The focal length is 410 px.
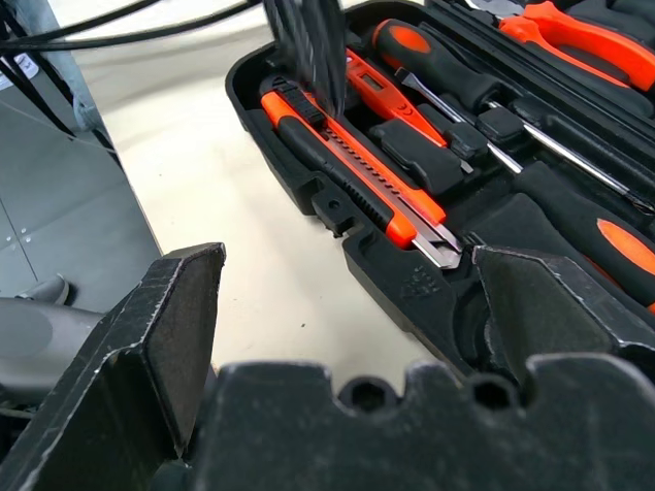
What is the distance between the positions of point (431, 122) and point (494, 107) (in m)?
0.033

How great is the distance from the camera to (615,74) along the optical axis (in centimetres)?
22.2

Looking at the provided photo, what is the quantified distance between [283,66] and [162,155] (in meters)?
0.088

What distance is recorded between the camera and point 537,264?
0.250 feet

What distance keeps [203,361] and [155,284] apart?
0.074 ft

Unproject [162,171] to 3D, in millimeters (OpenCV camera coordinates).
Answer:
(-93, -42, 232)

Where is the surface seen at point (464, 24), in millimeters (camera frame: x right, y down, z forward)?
(82, -132, 244)

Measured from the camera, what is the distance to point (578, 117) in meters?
0.202

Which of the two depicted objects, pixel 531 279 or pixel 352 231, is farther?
pixel 352 231

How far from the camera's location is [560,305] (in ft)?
0.228

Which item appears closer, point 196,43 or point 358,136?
point 358,136

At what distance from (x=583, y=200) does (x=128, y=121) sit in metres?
0.255

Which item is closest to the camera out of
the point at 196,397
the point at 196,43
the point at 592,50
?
the point at 196,397

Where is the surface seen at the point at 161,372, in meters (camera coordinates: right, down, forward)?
(-0.025, 0.019, 0.062)

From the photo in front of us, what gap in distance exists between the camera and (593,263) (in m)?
0.168

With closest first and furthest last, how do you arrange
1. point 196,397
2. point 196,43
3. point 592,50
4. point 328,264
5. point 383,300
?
1. point 196,397
2. point 383,300
3. point 328,264
4. point 592,50
5. point 196,43

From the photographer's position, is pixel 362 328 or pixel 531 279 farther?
pixel 362 328

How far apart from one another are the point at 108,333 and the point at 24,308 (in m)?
0.350

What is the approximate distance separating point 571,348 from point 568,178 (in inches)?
6.13

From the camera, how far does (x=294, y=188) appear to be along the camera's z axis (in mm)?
186

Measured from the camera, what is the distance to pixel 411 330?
0.160 m

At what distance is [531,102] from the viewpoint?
213 mm

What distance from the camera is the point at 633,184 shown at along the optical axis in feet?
0.614
